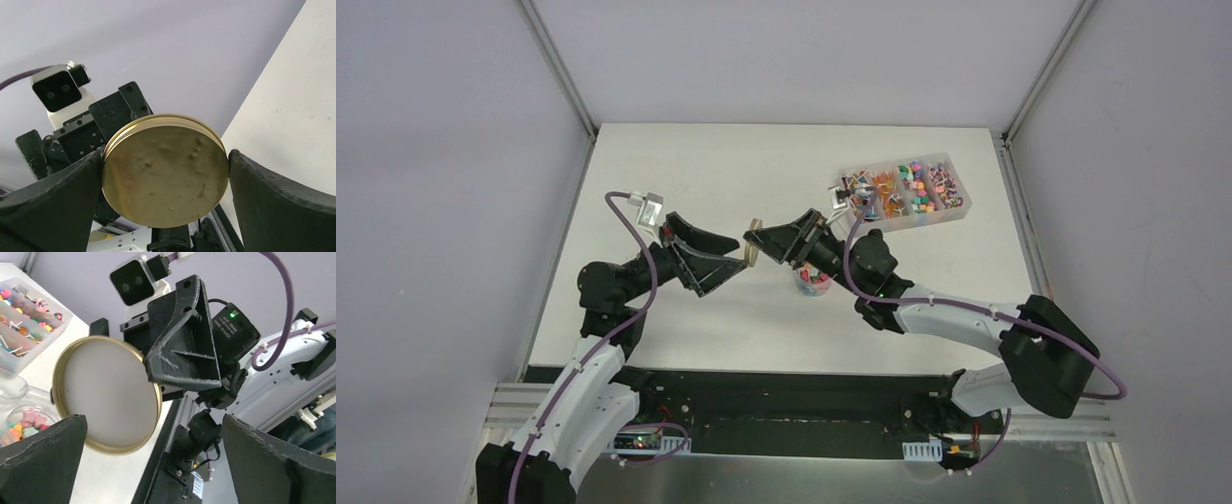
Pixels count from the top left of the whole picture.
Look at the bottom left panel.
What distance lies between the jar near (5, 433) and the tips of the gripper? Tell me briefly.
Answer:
30.2 cm away.
